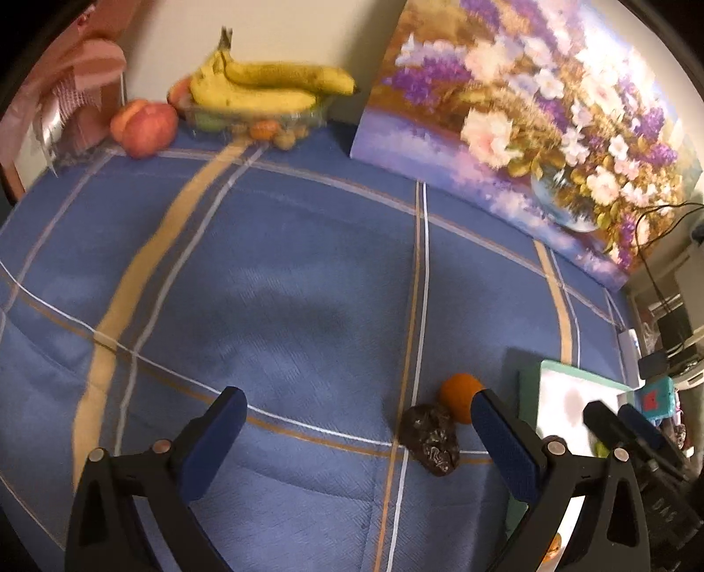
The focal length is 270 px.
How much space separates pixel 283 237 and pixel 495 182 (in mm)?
269

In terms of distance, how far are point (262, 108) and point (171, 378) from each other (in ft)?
0.89

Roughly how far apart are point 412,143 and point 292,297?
0.23m

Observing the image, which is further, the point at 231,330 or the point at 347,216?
the point at 347,216

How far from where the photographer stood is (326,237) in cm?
22.4

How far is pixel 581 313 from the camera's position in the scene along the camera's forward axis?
0.29 metres

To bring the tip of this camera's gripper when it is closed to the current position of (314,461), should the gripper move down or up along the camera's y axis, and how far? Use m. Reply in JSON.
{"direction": "down", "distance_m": 0.062}

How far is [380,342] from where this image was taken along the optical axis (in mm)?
197

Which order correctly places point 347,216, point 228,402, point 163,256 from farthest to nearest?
point 347,216 > point 163,256 > point 228,402

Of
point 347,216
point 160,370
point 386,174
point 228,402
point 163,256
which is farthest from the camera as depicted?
point 386,174

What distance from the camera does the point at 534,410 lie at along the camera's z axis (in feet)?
0.59

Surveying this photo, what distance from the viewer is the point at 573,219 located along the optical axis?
0.29 metres

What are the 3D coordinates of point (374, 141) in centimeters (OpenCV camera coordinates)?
(2.1, -19.6, 27.1)

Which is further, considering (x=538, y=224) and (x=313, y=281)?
(x=538, y=224)

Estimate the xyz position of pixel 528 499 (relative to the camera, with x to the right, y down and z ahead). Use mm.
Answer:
(52, 58, 54)

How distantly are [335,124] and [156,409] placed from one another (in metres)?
0.40

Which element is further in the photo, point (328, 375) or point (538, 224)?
point (538, 224)

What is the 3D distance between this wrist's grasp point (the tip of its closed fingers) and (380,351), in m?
0.07

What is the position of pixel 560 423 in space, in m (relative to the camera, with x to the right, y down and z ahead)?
(0.218, 0.122, 0.208)

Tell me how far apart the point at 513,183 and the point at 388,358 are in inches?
11.12

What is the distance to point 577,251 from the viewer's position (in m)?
0.33

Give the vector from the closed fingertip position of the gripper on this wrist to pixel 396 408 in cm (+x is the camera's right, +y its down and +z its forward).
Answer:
(2.9, 3.5, 4.9)

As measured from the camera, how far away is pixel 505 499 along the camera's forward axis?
0.16 meters

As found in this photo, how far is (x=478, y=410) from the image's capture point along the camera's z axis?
9.8 centimetres

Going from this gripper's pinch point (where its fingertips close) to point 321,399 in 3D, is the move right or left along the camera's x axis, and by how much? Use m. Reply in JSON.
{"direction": "left", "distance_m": 0.022}

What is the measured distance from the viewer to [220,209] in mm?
209

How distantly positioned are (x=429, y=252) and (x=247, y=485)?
243 millimetres
